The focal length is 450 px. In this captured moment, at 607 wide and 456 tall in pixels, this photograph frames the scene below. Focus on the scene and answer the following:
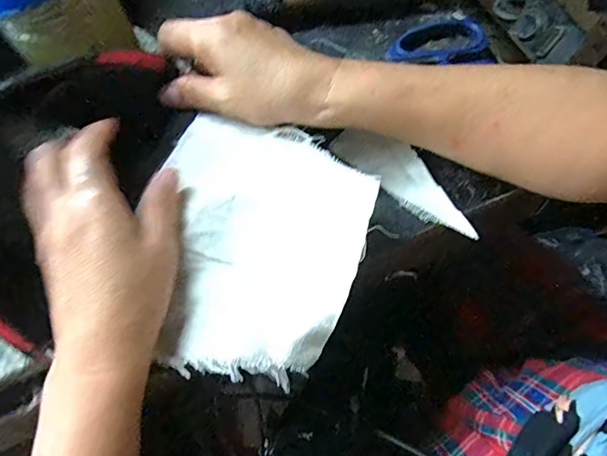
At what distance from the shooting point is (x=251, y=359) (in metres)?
0.252

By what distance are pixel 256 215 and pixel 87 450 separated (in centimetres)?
15.2

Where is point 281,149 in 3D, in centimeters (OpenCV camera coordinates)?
(-1.5, -5.1, 30.0)

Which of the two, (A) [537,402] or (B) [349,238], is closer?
(B) [349,238]

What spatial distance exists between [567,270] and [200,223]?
1.889 feet

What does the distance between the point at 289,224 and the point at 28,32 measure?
0.201 meters

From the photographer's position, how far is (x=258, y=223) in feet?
0.950

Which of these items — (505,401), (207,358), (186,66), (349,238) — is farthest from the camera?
(505,401)

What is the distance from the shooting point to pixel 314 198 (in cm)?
28.8

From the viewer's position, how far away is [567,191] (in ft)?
0.935

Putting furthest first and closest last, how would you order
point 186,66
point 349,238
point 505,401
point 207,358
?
1. point 505,401
2. point 186,66
3. point 349,238
4. point 207,358

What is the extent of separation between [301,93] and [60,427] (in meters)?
0.218

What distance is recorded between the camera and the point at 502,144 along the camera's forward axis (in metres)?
0.277

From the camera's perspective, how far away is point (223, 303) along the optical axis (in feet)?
0.884

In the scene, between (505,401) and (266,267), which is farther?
(505,401)

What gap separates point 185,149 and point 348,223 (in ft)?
0.404

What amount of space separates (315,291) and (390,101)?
4.89 inches

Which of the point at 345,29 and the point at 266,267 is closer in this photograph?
the point at 266,267

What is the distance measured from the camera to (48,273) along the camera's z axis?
0.249 m

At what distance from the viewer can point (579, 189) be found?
28.0 centimetres

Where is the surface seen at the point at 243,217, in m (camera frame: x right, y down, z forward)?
(-0.038, -0.007, 0.291)

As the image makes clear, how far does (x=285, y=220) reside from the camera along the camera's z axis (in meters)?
0.289

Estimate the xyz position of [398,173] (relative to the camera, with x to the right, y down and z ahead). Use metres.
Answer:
(0.068, -0.039, 0.323)
